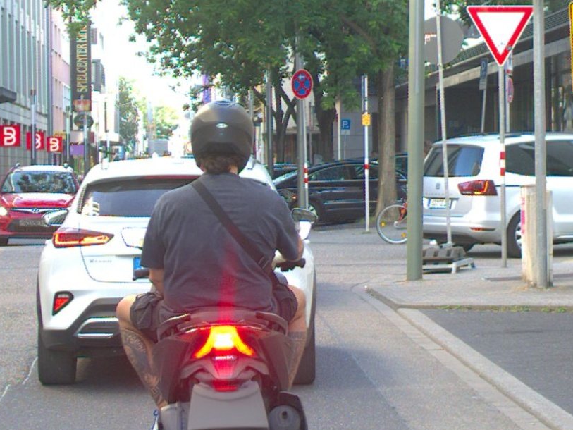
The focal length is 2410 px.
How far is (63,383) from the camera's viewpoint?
1556cm

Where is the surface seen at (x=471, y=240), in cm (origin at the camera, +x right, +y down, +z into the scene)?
(225, 30, 2950)

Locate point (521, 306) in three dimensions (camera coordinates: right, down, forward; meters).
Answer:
(2.20, 0.86, 22.67)

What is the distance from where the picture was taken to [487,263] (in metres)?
29.2

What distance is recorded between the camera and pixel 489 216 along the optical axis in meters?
32.6

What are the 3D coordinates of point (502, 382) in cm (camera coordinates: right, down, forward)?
(148, 114, 1656)

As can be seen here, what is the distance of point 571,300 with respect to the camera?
22915mm

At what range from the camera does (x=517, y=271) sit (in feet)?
94.7

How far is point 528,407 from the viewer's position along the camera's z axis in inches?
590

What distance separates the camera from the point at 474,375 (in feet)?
55.8

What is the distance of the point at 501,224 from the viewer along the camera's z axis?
32697 millimetres

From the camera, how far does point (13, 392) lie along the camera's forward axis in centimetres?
1554
